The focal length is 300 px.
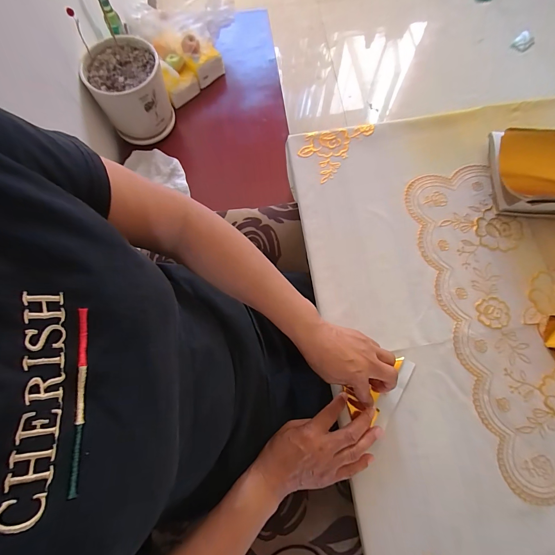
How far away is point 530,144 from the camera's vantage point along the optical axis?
447 mm

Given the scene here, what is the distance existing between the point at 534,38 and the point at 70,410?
1771 mm

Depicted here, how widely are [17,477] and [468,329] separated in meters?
0.494

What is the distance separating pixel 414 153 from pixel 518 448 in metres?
0.454

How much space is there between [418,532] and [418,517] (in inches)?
0.65

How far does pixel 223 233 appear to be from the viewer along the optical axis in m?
0.332

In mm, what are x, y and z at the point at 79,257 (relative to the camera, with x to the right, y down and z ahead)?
(-125, -12, 187)

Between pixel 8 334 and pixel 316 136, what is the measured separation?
1.668 feet

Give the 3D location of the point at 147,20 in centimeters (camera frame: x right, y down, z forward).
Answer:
(-34.2, -67.4, 82.0)

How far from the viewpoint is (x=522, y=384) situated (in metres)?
0.404

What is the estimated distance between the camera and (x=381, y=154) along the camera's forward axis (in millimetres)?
519

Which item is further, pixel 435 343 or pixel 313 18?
pixel 313 18

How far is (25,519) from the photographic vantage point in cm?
13.3

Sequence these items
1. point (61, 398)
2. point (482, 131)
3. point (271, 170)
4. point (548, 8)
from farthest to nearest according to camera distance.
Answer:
1. point (548, 8)
2. point (271, 170)
3. point (482, 131)
4. point (61, 398)

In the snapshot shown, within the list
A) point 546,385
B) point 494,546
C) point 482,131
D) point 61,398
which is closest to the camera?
point 61,398

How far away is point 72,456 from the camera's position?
0.506 ft

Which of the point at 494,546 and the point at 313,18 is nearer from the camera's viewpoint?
the point at 494,546

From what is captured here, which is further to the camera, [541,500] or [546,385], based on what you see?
[546,385]

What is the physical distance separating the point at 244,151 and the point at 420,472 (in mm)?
788

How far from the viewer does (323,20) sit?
135.2 cm

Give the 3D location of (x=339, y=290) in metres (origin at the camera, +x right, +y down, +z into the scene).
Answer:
(0.094, 0.021, 0.453)

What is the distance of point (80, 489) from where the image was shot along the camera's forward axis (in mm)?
148

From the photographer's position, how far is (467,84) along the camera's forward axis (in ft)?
4.376
